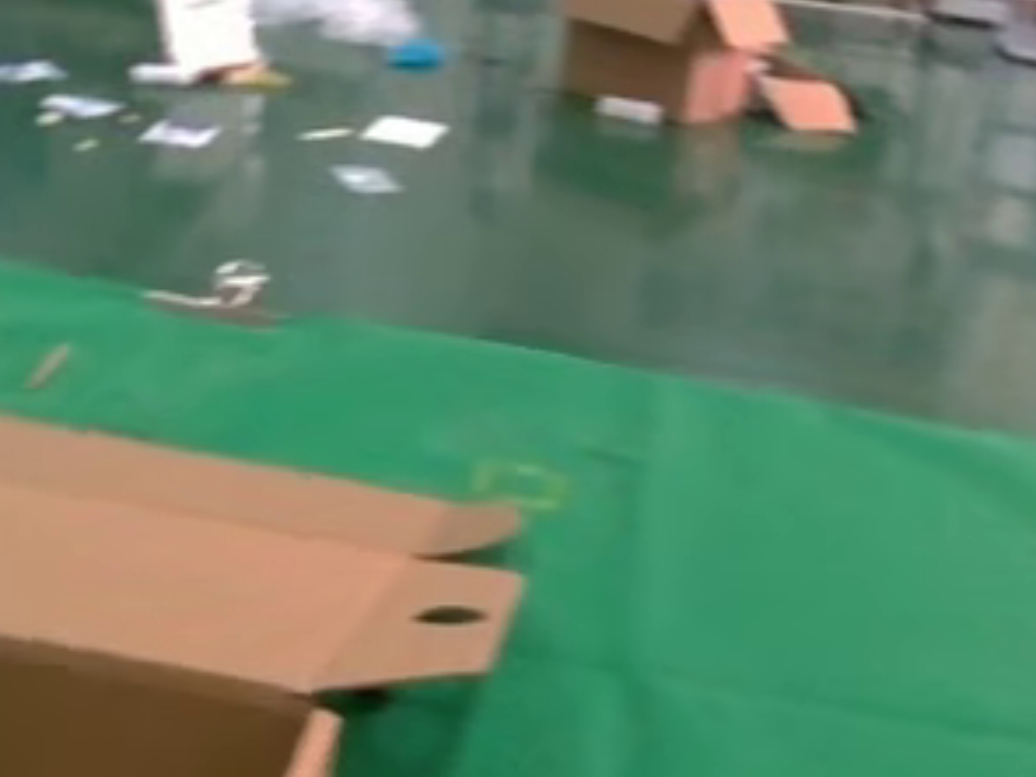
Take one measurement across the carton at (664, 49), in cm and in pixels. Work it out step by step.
Physical size ≈ 59.2 cm
Edge pixels: (568, 32), (754, 65)
Size in the image = √((754 − 568)² + (65 − 32)²) = 189 px
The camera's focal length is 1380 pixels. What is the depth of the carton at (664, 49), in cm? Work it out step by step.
Depth = focal length × physical size ÷ size in the image = 1380 × 59.2 ÷ 189 = 432.3 cm
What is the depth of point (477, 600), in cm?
48.4
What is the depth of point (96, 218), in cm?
300.3
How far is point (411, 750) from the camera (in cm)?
44.7
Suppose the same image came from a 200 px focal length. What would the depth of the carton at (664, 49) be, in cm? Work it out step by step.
Depth = focal length × physical size ÷ size in the image = 200 × 59.2 ÷ 189 = 62.6 cm
